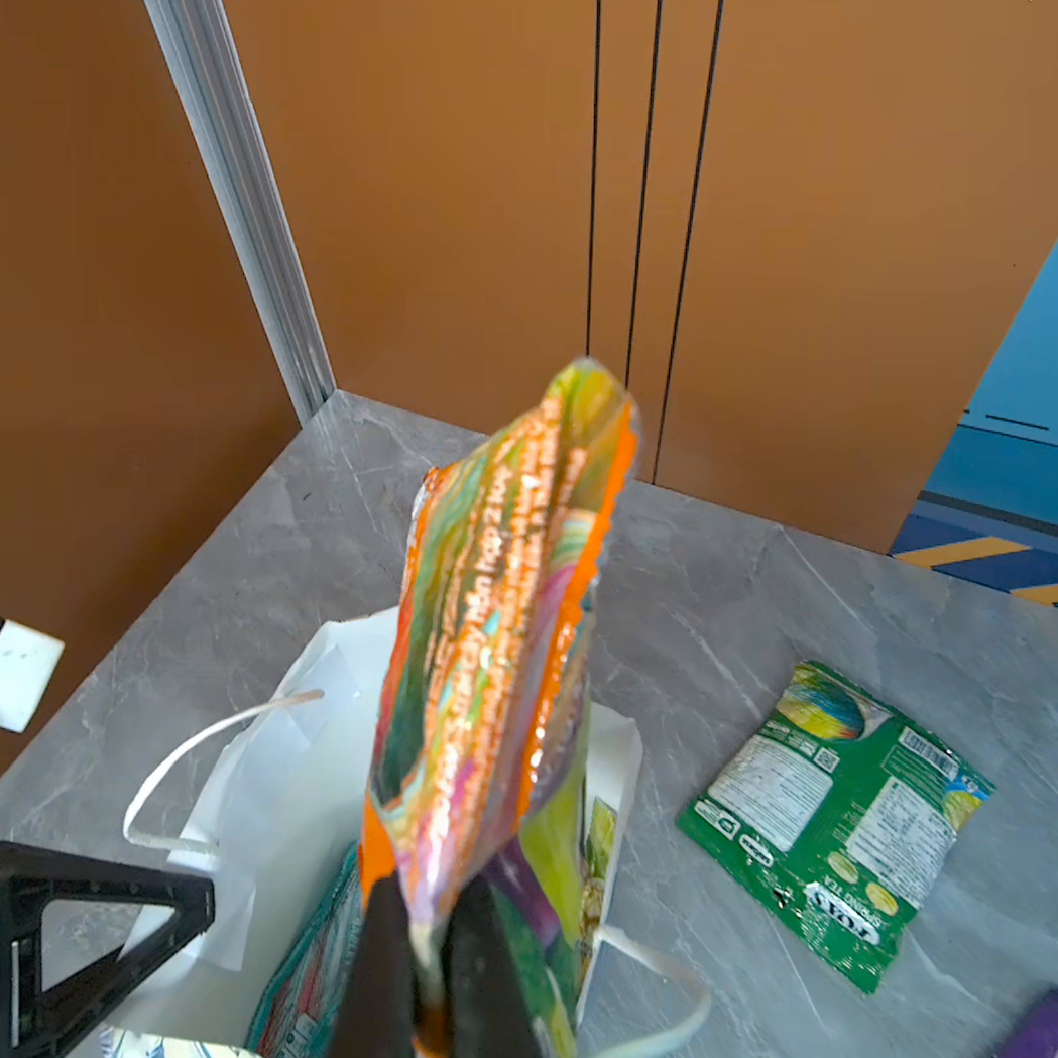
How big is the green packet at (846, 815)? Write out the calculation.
Actual size: about 15.9 cm
Opposite edges: (770, 911), (919, 725)
Apparent size = sqrt((919 - 770)^2 + (911 - 725)^2) = 238 px
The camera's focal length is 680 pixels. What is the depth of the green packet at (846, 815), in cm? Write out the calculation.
Depth = focal length * actual size / apparent size = 680 * 15.9 / 238 = 45.4 cm
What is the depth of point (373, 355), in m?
0.766
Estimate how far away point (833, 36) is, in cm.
37.4
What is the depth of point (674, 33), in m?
0.412
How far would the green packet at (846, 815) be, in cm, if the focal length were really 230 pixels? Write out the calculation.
Depth = focal length * actual size / apparent size = 230 * 15.9 / 238 = 15.4 cm
